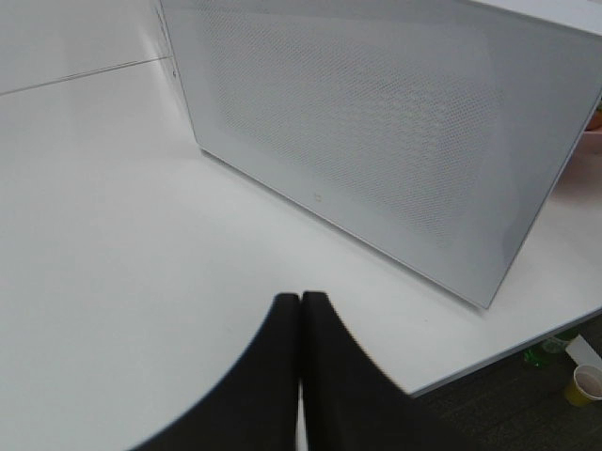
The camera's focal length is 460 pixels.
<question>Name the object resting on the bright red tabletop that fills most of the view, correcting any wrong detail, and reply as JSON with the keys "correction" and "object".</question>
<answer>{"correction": "The tabletop is white, not red.", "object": "a large grey panel or box-like item"}</answer>
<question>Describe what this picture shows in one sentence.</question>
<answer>A black gripper points over a mostly empty white surface with a large grey panel standing on it, and a few small items are partly visible at the right edge.</answer>
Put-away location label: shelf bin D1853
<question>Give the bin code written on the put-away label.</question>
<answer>The bin code is D1853.</answer>
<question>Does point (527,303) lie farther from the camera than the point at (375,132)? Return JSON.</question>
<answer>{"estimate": true}</answer>
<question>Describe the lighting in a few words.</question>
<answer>Bright and fairly even.</answer>
